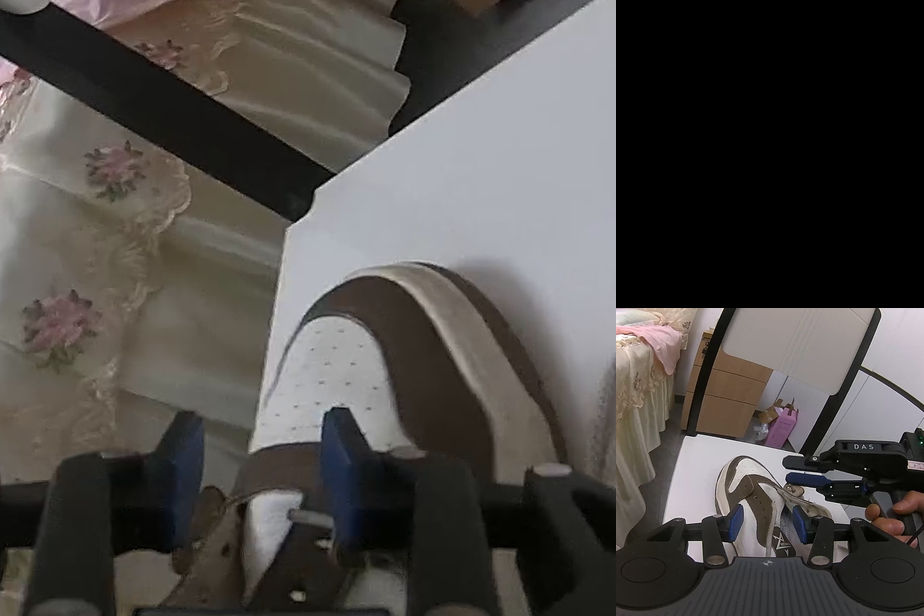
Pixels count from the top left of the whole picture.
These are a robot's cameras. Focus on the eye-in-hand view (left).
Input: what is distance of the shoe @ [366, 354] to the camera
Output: about 21.1 cm
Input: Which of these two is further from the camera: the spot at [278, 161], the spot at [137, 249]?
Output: the spot at [137, 249]
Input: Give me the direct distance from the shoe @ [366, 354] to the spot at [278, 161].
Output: about 20.5 cm
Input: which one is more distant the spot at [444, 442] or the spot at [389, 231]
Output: the spot at [389, 231]
